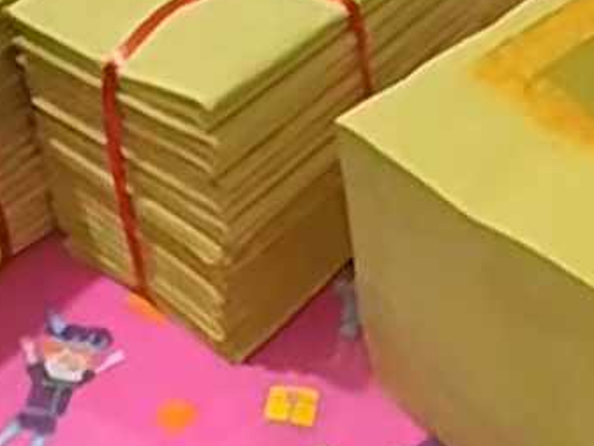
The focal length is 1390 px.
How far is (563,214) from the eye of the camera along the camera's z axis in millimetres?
430

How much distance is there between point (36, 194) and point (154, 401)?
114 mm

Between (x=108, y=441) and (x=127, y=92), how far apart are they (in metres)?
0.146

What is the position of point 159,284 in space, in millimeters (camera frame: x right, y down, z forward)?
(-58, 26, 586)

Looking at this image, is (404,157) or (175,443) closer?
(404,157)

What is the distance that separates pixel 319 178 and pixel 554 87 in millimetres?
125

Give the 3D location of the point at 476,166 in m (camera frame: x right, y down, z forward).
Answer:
(0.058, -0.018, 0.450)

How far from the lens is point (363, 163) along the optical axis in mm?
470

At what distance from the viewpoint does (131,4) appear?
0.590 meters

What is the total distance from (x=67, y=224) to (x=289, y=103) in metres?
0.155

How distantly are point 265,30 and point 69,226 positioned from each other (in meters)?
0.165

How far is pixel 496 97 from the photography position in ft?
1.548

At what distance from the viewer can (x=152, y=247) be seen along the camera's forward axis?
57.8 cm

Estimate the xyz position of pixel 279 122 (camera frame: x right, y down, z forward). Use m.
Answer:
(-0.007, -0.039, 0.534)

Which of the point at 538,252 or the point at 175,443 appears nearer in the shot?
the point at 538,252

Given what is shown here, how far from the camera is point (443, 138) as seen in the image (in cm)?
46.0

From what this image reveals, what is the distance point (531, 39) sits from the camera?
1.604 feet

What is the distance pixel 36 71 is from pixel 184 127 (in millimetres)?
90

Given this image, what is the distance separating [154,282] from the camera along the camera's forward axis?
1.924 ft

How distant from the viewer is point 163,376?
588 millimetres
